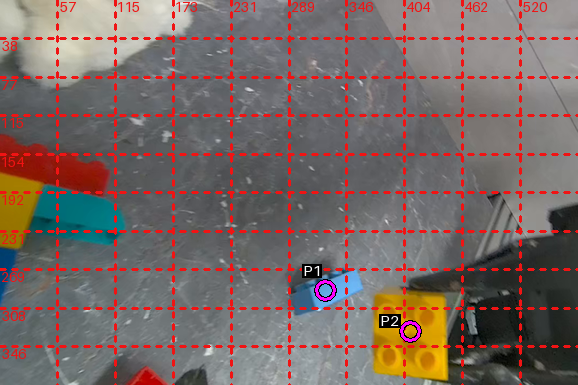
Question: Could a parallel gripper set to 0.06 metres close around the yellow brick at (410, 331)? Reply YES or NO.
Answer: YES

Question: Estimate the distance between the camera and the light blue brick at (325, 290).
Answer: roughly 0.330 metres

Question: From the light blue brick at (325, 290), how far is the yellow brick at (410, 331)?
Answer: roughly 0.188 metres

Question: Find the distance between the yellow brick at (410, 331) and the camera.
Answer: roughly 0.150 metres

